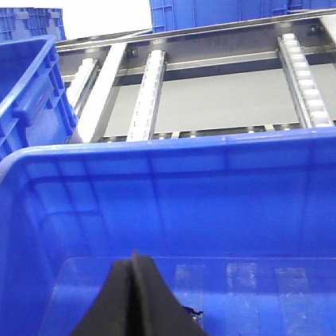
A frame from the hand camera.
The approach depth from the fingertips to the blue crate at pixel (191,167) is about 23.8 centimetres.
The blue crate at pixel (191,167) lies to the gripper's right.
